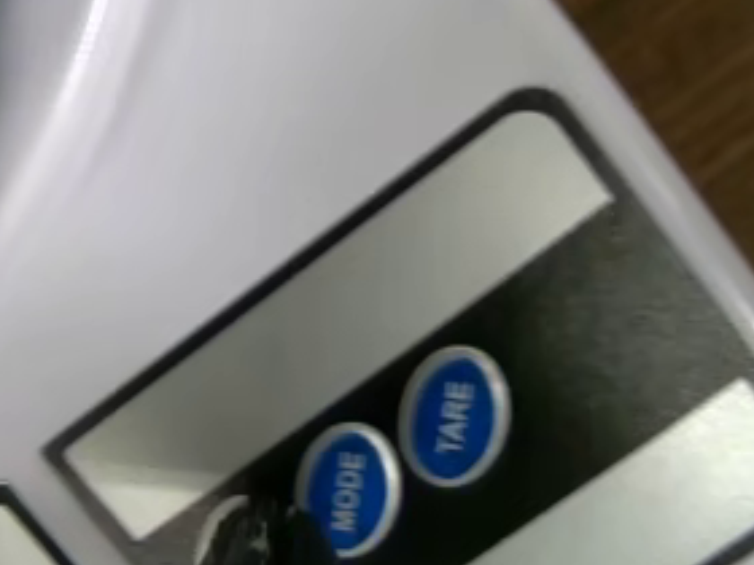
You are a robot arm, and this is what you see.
From the lens, the blue TARE button at x=459, y=391 is about 9.4 cm away.
A grasp on the blue TARE button at x=459, y=391 requires a jaw opening of about 1.1 cm.
Going straight from the scale at x=327, y=195 to the blue TARE button at x=459, y=391 covers 2.5 cm.
